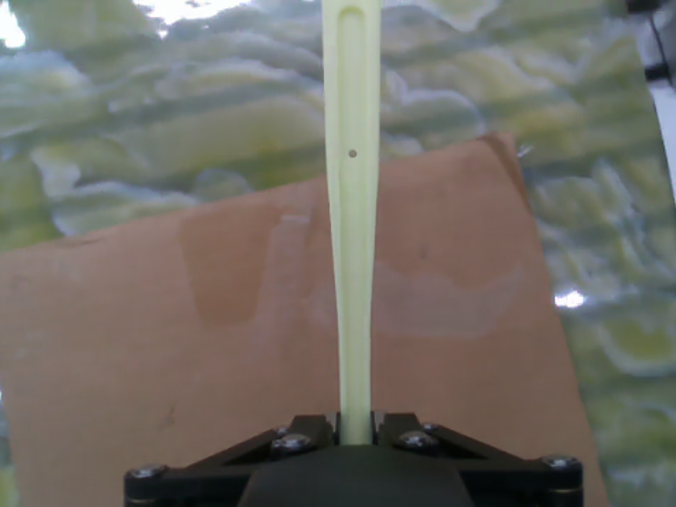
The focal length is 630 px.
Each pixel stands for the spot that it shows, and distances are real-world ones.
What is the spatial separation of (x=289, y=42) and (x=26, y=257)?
0.585 ft

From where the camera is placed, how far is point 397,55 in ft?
1.142

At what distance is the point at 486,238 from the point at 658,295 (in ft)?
0.328

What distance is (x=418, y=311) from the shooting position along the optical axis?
0.332 meters

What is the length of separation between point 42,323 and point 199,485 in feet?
0.808

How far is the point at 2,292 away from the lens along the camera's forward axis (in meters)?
0.337

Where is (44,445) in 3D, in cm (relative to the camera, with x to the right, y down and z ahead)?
(-14.8, 9.7, 33.2)

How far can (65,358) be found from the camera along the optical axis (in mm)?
333

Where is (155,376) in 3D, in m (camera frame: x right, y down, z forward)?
(-0.093, 0.063, 0.331)

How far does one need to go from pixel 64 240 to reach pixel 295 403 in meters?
0.146

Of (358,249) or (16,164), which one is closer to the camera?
(358,249)

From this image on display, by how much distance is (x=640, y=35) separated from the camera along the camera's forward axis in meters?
0.348

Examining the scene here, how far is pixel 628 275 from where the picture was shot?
0.340 metres

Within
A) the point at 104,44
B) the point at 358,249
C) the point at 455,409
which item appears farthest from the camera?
the point at 104,44

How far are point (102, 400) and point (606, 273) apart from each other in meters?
0.273

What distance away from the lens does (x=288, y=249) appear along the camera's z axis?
1.097 feet

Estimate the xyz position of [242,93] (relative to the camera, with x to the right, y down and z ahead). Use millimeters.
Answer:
(-51, -87, 348)

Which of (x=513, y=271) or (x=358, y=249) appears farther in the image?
(x=513, y=271)

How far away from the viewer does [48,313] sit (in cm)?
33.5

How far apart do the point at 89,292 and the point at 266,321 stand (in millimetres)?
92

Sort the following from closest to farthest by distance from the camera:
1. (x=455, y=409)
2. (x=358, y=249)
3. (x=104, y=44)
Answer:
(x=358, y=249), (x=455, y=409), (x=104, y=44)

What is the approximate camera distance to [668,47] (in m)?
0.343
